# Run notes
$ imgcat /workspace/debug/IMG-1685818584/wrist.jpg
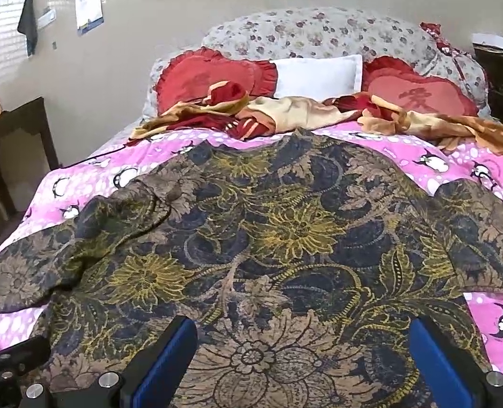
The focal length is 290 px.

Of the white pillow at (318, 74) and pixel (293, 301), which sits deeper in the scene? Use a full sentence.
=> Comparing how far the white pillow at (318, 74) and pixel (293, 301) are from the camera, the farther is the white pillow at (318, 74).
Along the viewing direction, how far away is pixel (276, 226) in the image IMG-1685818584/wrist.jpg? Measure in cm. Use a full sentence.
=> Along the camera's viewing axis, pixel (276, 226) in the image IMG-1685818584/wrist.jpg is 31.0 centimeters out.
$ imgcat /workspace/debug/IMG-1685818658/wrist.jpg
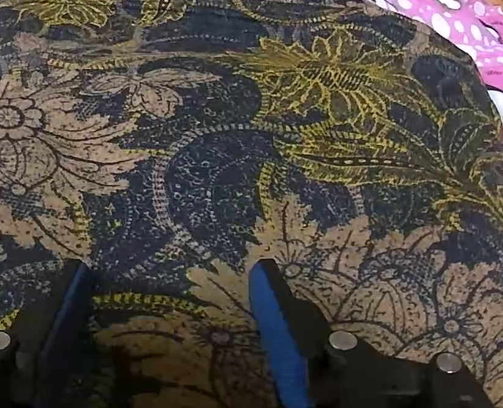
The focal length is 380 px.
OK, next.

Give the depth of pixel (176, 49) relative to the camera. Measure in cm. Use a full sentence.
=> Pixel (176, 49) is at a depth of 17.6 centimeters.
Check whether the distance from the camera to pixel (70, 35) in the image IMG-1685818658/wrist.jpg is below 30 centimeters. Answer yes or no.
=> Yes.
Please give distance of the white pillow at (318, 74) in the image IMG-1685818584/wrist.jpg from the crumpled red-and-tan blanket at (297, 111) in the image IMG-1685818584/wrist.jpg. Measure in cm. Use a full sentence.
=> The white pillow at (318, 74) in the image IMG-1685818584/wrist.jpg and the crumpled red-and-tan blanket at (297, 111) in the image IMG-1685818584/wrist.jpg sit about 43.9 centimeters from each other.
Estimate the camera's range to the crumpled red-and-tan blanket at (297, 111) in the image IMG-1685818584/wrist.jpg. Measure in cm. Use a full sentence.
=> The distance between the lens and the crumpled red-and-tan blanket at (297, 111) in the image IMG-1685818584/wrist.jpg is 50.8 centimeters.
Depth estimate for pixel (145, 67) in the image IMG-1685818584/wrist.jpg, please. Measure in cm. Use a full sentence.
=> The camera sees pixel (145, 67) in the image IMG-1685818584/wrist.jpg at a depth of 127.0 centimeters.
